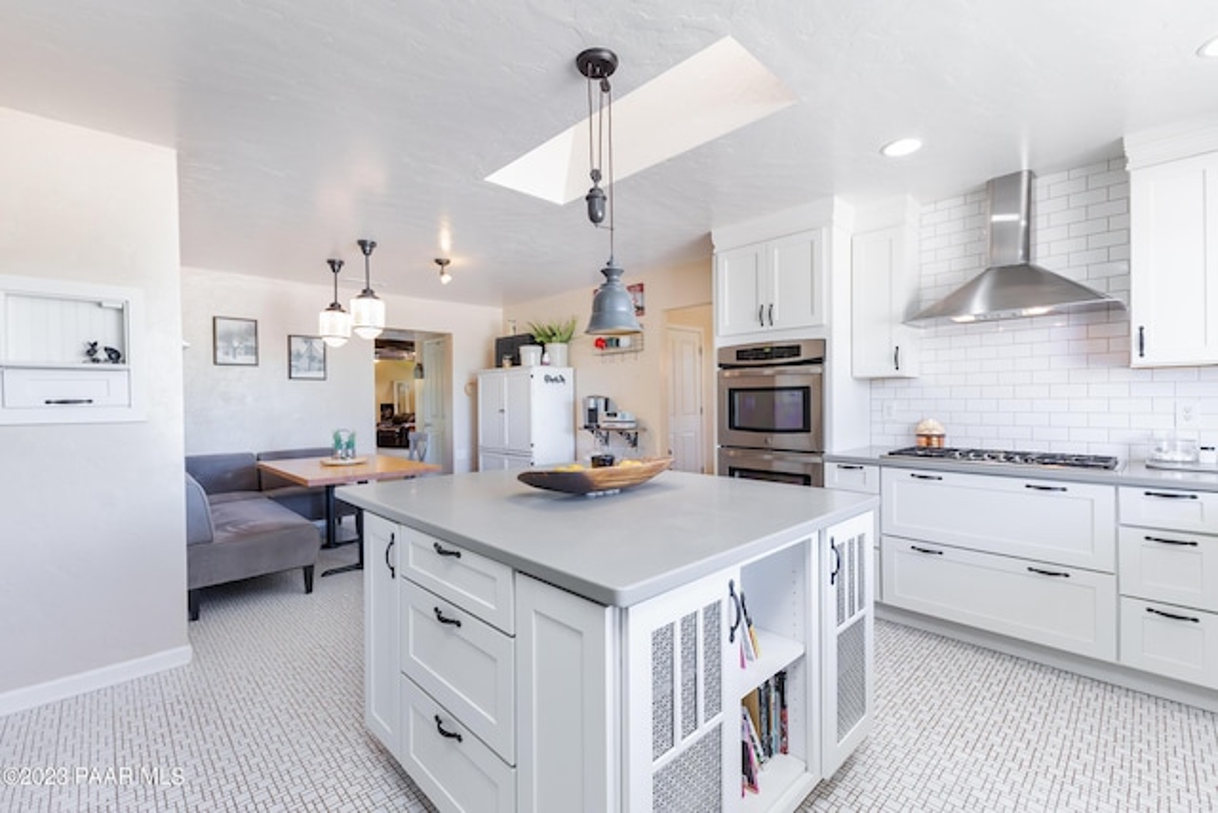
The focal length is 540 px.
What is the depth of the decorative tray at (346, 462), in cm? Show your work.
Endpoints: (320, 462), (366, 461)
Physical size ~ 37.3 cm
Size in pixels = sqrt((366 - 320)**2 + (462 - 461)**2) = 46 px
Distance from the camera = focal length * physical size / size in pixels = 540 * 37.3 / 46 = 437.9 cm
